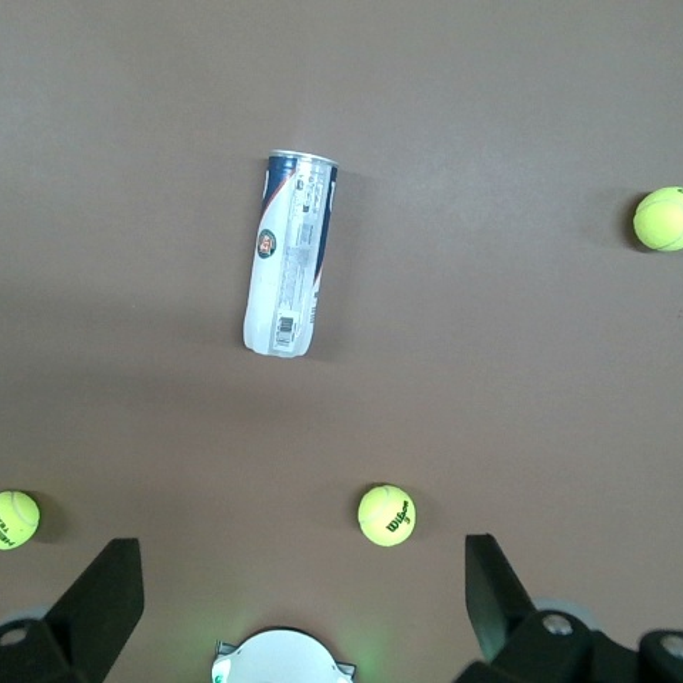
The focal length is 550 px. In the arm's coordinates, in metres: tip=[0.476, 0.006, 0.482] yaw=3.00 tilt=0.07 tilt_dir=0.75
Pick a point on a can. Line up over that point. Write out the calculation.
Can: at (300, 181)
Going straight down, the gripper lands at: (346, 322)
Offset right in the picture ~ -0.041 m
Offset up in the picture ~ 0.152 m
Picture right, in the arm's axes = (cos(yaw), sin(yaw)) = (cos(3.00), sin(3.00)) = (-0.990, 0.141)
Picture up, in the arm's axes = (-sin(yaw), cos(yaw)) = (-0.141, -0.990)
Move = offset right * picture right + offset up * picture up = -0.041 * (-0.990, 0.141) + 0.152 * (-0.141, -0.990) = (0.019, -0.156) m
Goal = tip + move = (0.476, 0.006) + (0.019, -0.156) = (0.495, -0.150) m
Length of the move = sqrt(0.019**2 + (-0.156)**2) = 0.157 m
Already lined up (within 0.02 m)? 0.157 >= 0.02, so no
